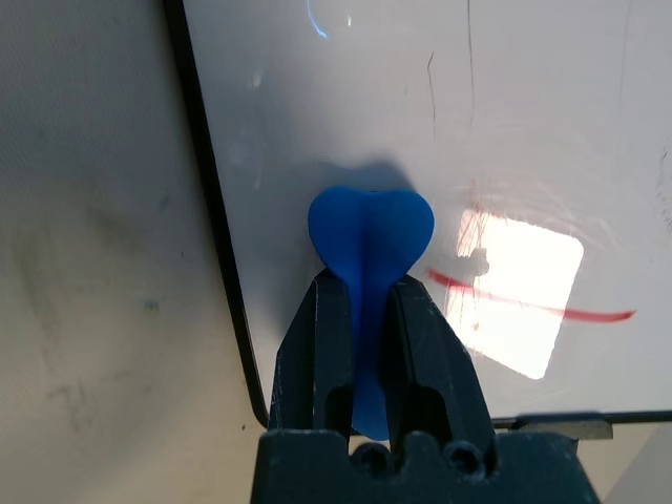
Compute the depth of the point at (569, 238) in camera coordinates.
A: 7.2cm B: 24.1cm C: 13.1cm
C: 13.1cm
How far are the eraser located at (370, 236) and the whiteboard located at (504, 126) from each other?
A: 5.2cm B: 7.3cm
A: 5.2cm
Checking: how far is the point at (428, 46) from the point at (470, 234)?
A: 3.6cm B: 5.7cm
B: 5.7cm
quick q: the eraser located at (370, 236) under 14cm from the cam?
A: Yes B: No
A: Yes
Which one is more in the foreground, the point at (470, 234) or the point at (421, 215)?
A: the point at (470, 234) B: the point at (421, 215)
B: the point at (421, 215)
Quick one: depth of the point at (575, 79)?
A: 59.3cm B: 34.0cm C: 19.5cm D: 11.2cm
D: 11.2cm
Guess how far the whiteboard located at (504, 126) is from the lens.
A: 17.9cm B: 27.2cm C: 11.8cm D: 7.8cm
C: 11.8cm
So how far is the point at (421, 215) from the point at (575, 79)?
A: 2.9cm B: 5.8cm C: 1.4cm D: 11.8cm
B: 5.8cm
